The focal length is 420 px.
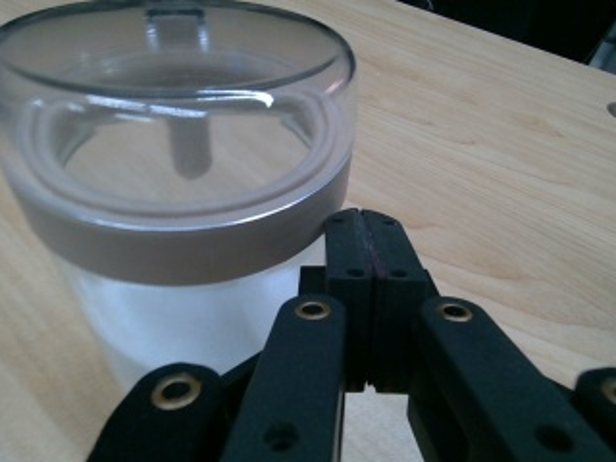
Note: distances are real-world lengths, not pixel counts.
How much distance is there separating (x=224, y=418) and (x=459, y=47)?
17.21 inches

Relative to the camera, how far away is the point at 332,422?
50 mm

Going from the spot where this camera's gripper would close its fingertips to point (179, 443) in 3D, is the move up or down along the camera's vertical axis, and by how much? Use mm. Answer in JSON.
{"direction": "down", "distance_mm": 19}

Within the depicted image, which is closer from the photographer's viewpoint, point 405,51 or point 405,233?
point 405,233

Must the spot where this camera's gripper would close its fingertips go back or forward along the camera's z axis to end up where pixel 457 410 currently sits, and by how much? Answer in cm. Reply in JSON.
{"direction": "back", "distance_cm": 5.4}

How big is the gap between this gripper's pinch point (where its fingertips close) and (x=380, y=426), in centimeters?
6.9

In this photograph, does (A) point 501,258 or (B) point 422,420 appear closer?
(B) point 422,420

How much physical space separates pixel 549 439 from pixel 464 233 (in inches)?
6.98

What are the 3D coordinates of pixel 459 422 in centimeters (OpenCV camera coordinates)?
(2.1, 2.6, 5.7)

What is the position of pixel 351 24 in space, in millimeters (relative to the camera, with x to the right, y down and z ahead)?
(44, -210, 421)

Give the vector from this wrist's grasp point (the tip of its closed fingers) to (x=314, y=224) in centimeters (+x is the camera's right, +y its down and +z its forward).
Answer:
(-1.1, -0.8, 0.1)

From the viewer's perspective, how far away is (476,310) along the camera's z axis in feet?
0.237

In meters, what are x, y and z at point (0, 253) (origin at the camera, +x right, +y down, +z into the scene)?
(-0.130, 0.009, 0.182)

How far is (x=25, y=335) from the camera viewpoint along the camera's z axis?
156 mm

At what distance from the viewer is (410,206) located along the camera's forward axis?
227 millimetres

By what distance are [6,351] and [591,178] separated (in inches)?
12.65

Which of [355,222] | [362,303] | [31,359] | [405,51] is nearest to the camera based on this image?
[362,303]

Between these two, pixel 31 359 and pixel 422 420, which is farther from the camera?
pixel 31 359

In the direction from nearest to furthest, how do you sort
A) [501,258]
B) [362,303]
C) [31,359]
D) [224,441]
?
[224,441], [362,303], [31,359], [501,258]

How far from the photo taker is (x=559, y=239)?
218 mm

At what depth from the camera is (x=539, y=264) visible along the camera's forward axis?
20.3cm

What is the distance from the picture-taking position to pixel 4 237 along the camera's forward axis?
7.40 inches

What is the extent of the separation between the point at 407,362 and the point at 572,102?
1.167 feet

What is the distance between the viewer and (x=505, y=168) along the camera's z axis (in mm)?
261

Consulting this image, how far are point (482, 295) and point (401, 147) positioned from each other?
11.8cm

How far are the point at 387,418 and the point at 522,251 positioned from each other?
0.389 feet

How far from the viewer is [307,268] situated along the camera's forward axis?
9.6 cm
